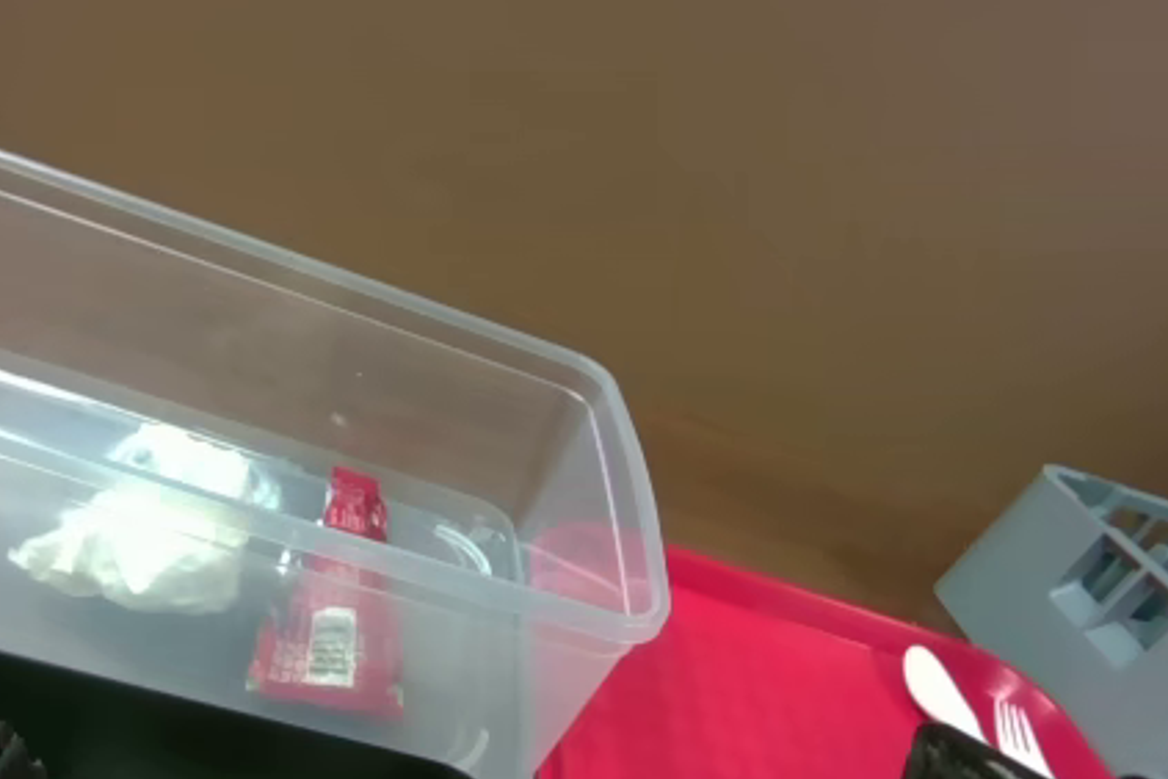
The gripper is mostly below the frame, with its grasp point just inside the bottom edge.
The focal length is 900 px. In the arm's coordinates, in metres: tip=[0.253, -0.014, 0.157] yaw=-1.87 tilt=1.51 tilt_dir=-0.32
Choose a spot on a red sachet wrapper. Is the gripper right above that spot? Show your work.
Red sachet wrapper: pixel (324, 647)
Spot straight below the gripper: below the picture
Offset right in the picture ≈ -0.005 m
Offset up in the picture ≈ 0.129 m
Picture right, in the arm's axes = (cos(yaw), sin(yaw)) = (cos(-1.87), sin(-1.87)) = (-0.295, -0.956)
Picture up, in the arm's axes = (-sin(yaw), cos(yaw)) = (0.956, -0.295)
Move = offset right * picture right + offset up * picture up = -0.005 * (-0.295, -0.956) + 0.129 * (0.956, -0.295) = (0.125, -0.033) m
New position = tip + move = (0.253, -0.014) + (0.125, -0.033) = (0.378, -0.047) m
Distance to move = sqrt(0.125^2 + (-0.033)^2) = 0.129 m
Lined up (within 0.02 m)? 0.129 >= 0.02, so no
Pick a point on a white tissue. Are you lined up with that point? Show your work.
White tissue: pixel (142, 551)
Spot straight below the gripper: below the picture
Offset right in the picture ≈ -0.061 m
Offset up in the picture ≈ 0.130 m
Picture right, in the arm's axes = (cos(yaw), sin(yaw)) = (cos(-1.87), sin(-1.87)) = (-0.295, -0.956)
Picture up, in the arm's axes = (-sin(yaw), cos(yaw)) = (0.956, -0.295)
Move = offset right * picture right + offset up * picture up = -0.061 * (-0.295, -0.956) + 0.130 * (0.956, -0.295) = (0.142, 0.020) m
New position = tip + move = (0.253, -0.014) + (0.142, 0.020) = (0.395, 0.006) m
Distance to move = sqrt(0.142^2 + 0.020^2) = 0.143 m
Lined up (within 0.02 m)? 0.143 >= 0.02, so no
